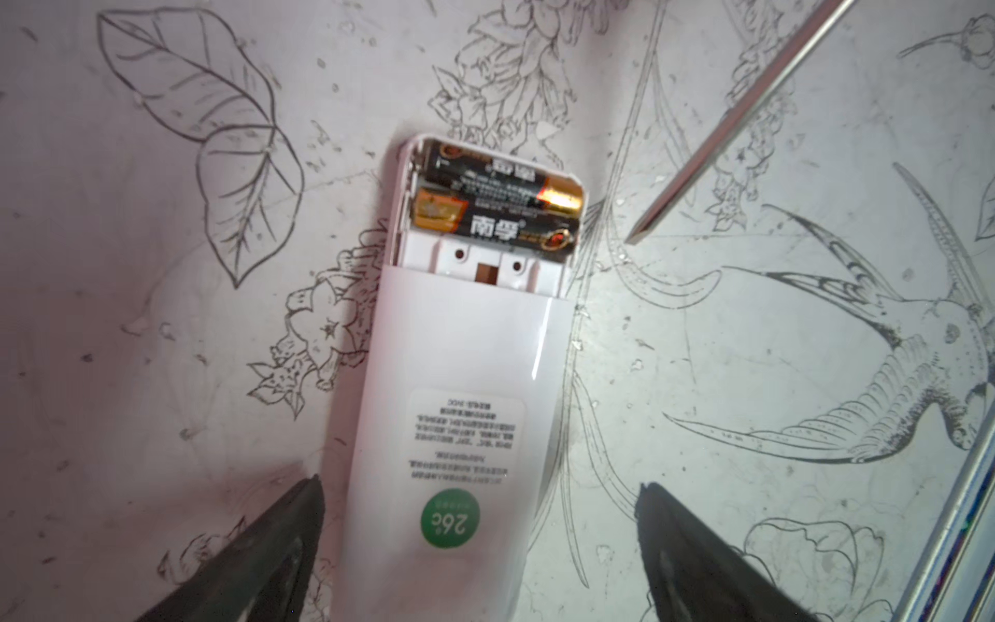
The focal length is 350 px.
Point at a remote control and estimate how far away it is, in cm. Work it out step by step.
Position in the image: (457, 376)
Edges: (366, 374), (559, 404)
Span in pixels = sqrt((559 - 366)^2 + (404 - 374)^2) = 195 px
Real span ≈ 5.2 cm
Depth = focal length * real span / span in pixels = 350 * 5.2 / 195 = 9.3 cm
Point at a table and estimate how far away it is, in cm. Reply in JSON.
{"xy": [754, 376], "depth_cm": 13.1}
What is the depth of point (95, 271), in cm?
8.8
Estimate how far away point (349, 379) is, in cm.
10.3
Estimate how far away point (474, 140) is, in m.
0.104
